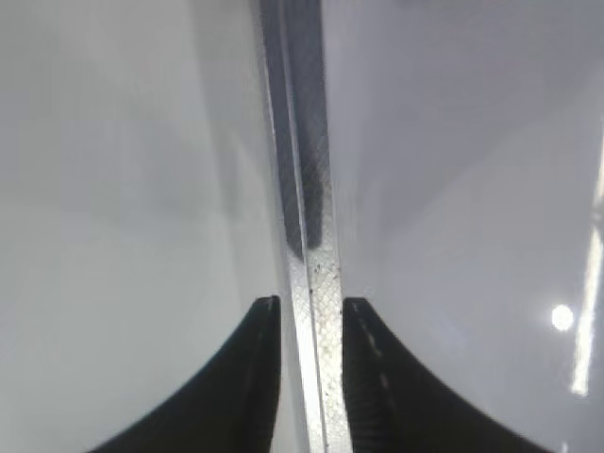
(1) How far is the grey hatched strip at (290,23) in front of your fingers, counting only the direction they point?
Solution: 1.4 in from the fingertips.
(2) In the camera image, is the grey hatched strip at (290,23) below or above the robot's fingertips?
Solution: The grey hatched strip at (290,23) appears above the robot's fingertips in the camera image.
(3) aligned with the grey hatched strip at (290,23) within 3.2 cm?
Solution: No
